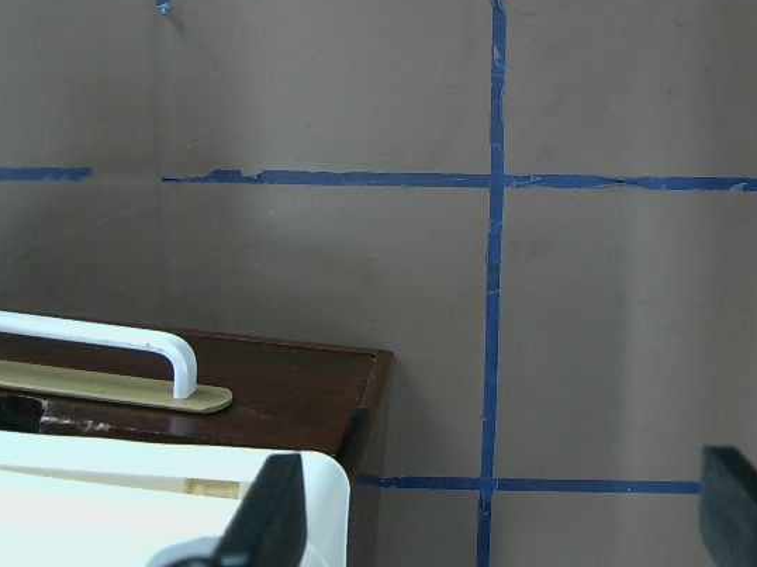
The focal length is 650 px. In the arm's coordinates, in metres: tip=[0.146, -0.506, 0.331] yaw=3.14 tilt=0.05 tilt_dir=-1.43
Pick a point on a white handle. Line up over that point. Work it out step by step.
White handle: pixel (169, 345)
Spot straight below the gripper: (469, 278)
Error right in the image ≈ -0.156 m
Error up in the image ≈ -0.008 m
Image right, in the arm's axes = (cos(yaw), sin(yaw)) = (cos(3.14), sin(3.14)) = (-1.000, 0.002)
Image up, in the arm's axes = (-sin(yaw), cos(yaw)) = (-0.002, -1.000)
Move = error right × image right + error up × image up = -0.156 × (-1.000, 0.002) + (-0.008) × (-0.002, -1.000) = (0.156, 0.008) m
Target = tip + move = (0.146, -0.506) + (0.156, 0.008) = (0.302, -0.498) m
Length of the move = √(0.156² + 0.008²) = 0.156 m
Lined up before moving (within 0.02 m)? 0.156 ≥ 0.02, so no
